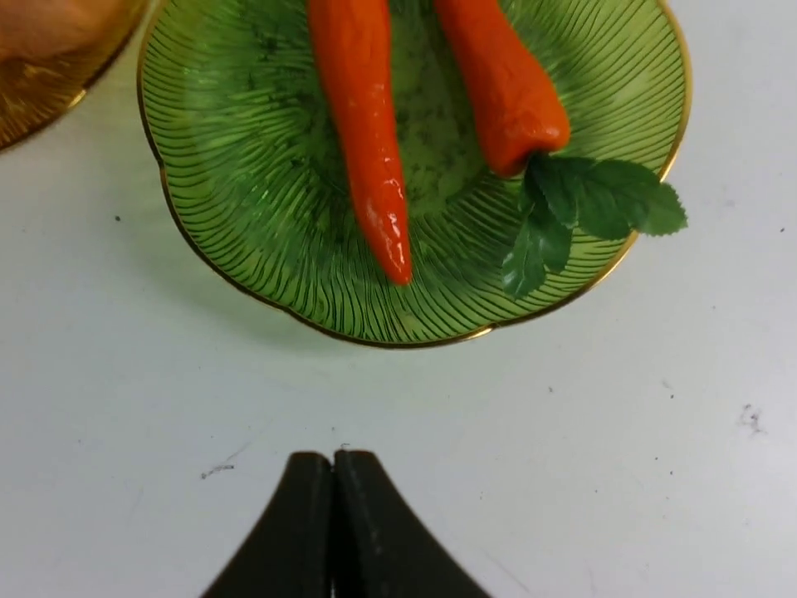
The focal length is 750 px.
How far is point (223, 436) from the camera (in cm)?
37.4
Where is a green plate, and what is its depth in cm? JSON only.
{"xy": [233, 105], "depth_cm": 39.4}
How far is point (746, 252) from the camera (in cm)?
36.7
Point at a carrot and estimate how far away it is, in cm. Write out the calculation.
Position in the image: (520, 115)
Opposite edges: (468, 90), (541, 65)
Size in pixels = √((541 - 468)² + (90 - 65)²) = 77 px
Physical size ≈ 3.4 cm
Depth = focal length · physical size / size in pixels = 750 · 3.4 / 77 = 33.1 cm
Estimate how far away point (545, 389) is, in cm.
36.4
